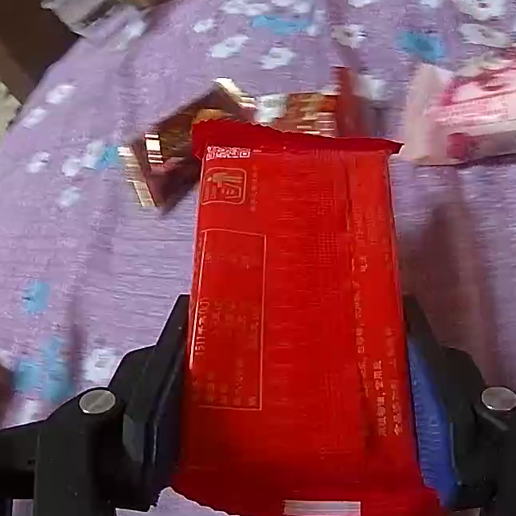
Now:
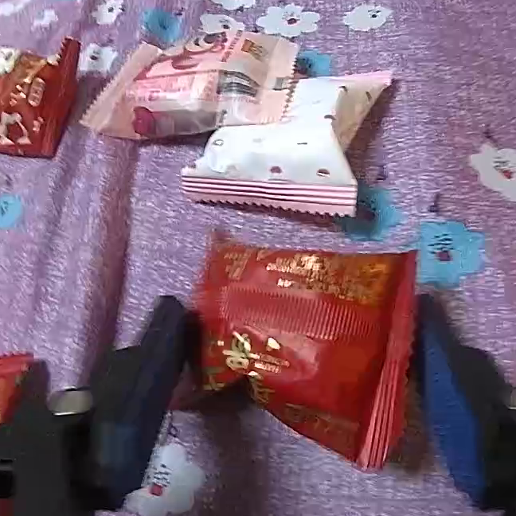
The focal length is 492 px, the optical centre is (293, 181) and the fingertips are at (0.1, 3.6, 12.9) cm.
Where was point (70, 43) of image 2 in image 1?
[344, 74]
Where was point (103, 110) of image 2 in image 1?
[411, 140]
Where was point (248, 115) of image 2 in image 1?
out of view
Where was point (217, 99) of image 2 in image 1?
out of view
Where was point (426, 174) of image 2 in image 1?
out of view
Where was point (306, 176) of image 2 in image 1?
out of view
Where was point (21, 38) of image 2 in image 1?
[259, 78]
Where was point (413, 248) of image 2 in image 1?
out of view
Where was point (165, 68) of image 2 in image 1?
[472, 91]
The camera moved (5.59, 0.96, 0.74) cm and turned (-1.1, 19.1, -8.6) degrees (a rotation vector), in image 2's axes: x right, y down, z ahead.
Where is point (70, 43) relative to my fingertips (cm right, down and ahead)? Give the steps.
Same point in image 1: (344, 74)
Lens distortion: too large to triangulate
Estimated depth ~ 18.9 cm
Right of the camera ~ -9.6 cm
Down from the camera ~ -5.9 cm
Offset = (right, down, depth) - fingertips = (-9.6, -5.9, 18.9) - (0.1, 3.6, 12.9) = (-9.7, -9.5, 6.0) cm
Between the fingers? no
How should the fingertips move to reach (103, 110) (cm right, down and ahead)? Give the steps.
Same point in image 1: (411, 140)
Lens distortion: too large to triangulate
Estimated depth ~ 16.6 cm
Right of the camera ~ -6.8 cm
Down from the camera ~ -2.6 cm
Offset = (right, down, depth) - fingertips = (-6.8, -2.6, 16.6) - (0.1, 3.6, 12.9) = (-6.9, -6.2, 3.7) cm
Between the fingers? no
